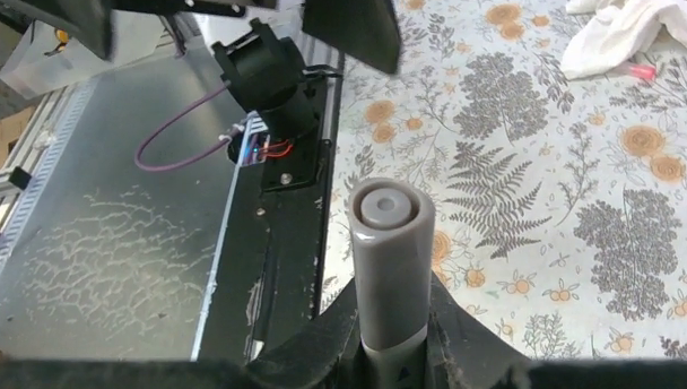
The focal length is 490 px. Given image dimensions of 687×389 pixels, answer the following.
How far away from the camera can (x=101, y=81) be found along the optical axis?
929 mm

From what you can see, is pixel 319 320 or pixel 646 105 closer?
pixel 319 320

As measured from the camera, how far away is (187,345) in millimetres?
516

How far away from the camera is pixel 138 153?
75.2 cm

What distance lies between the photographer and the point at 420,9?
2.364 feet

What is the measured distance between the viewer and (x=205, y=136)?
2.357 feet

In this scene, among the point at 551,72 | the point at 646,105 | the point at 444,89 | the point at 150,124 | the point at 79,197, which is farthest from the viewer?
the point at 150,124

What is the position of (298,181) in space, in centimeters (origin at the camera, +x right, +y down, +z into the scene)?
(-5.1, -1.5, 58.9)

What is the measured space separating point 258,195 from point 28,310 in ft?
1.041

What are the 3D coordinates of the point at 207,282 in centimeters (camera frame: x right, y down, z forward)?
(-14.9, 9.7, 55.6)

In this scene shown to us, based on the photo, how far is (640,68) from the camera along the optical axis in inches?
19.94

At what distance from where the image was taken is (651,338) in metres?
0.356

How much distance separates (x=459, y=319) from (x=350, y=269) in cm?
40.6

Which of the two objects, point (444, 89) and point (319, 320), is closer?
point (319, 320)

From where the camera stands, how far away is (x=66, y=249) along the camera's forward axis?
681 mm

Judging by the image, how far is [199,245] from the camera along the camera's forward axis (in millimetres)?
594

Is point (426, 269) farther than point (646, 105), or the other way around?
point (646, 105)

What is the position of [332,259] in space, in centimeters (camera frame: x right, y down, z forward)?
(-1.0, 6.8, 51.5)

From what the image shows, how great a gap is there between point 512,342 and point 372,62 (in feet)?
1.001

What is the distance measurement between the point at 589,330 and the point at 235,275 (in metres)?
0.361

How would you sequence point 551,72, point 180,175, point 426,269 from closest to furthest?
point 426,269
point 551,72
point 180,175

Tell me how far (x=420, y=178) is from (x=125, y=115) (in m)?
0.531

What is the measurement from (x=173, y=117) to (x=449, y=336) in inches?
29.75
